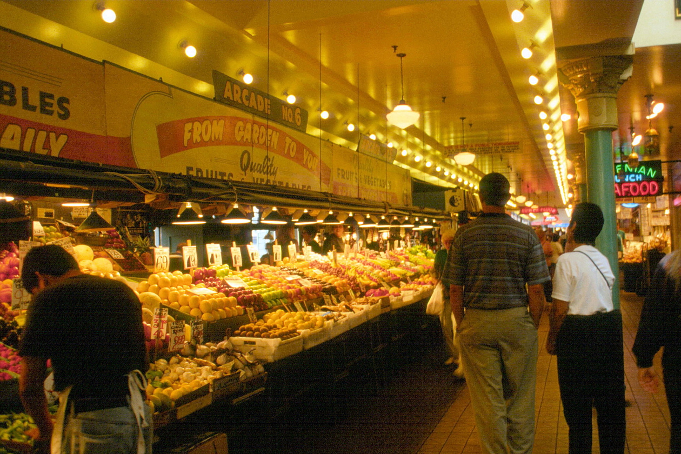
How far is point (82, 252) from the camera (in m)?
6.074
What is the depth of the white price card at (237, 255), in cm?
764.1
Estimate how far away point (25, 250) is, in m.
4.262
